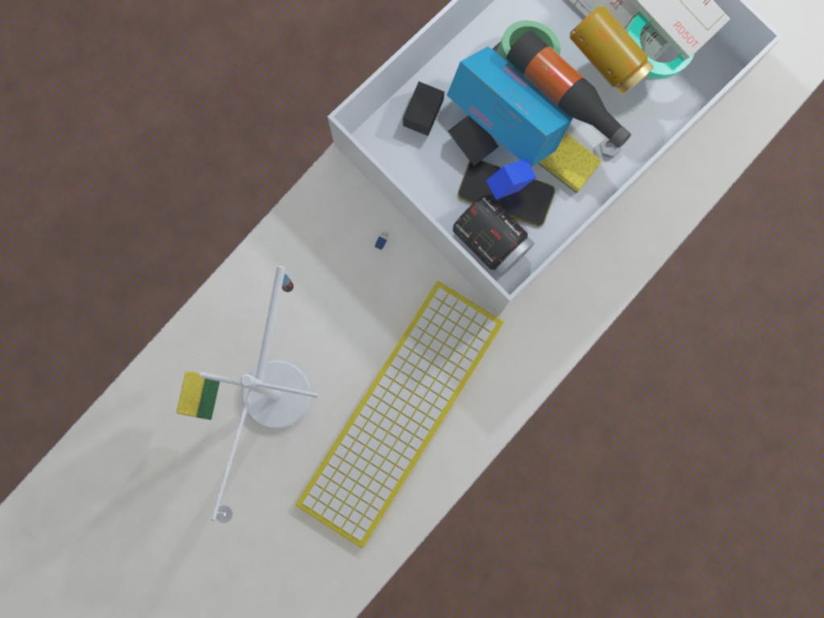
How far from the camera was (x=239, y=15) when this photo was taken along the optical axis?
2.654 meters

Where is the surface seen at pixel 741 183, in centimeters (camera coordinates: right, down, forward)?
(74.1, -28.1, 260.9)

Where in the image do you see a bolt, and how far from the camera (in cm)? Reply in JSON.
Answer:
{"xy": [224, 514], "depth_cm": 155.1}

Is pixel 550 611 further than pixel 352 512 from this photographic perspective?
Yes

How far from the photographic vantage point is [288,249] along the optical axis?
6.361 ft

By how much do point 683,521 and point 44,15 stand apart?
1826mm

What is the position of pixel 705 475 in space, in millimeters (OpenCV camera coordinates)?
(639, 363, 2527)

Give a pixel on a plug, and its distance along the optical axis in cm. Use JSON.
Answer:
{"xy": [381, 240], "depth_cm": 193.4}

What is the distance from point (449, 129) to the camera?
6.321 feet

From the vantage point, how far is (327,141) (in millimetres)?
2618

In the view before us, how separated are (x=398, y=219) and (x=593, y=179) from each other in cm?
33.4

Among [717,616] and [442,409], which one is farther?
[717,616]

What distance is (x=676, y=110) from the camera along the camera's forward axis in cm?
196.9

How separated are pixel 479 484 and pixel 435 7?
108.3 centimetres

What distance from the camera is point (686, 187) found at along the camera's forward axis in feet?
6.414

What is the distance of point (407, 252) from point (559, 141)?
30.9cm

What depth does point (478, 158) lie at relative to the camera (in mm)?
1918

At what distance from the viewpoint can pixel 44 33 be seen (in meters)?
2.646

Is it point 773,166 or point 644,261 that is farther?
point 773,166
